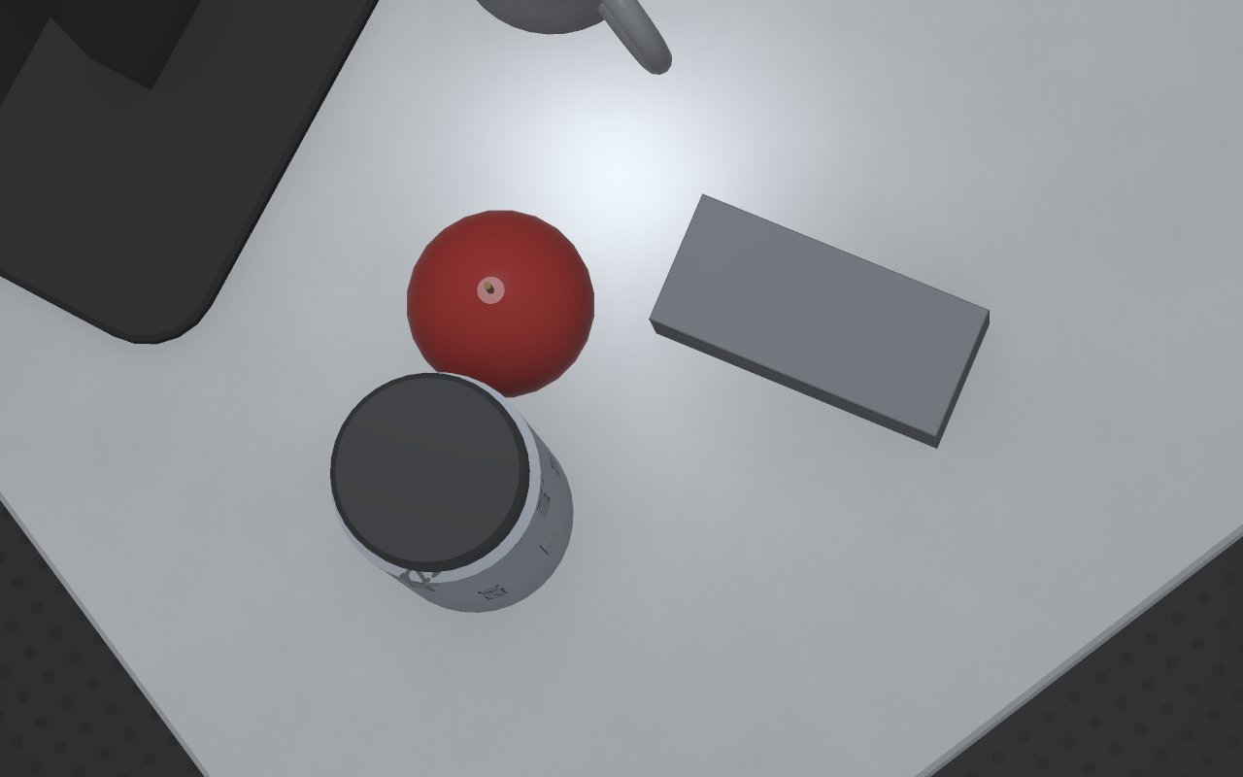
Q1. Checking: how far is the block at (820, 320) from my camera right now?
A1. ~148 cm.

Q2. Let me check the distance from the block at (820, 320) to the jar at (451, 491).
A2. ~17 cm.

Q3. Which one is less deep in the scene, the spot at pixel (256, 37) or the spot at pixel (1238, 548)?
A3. The spot at pixel (256, 37).

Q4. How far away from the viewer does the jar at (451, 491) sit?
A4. ~138 cm.

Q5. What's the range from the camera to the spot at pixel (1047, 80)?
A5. ~152 cm.

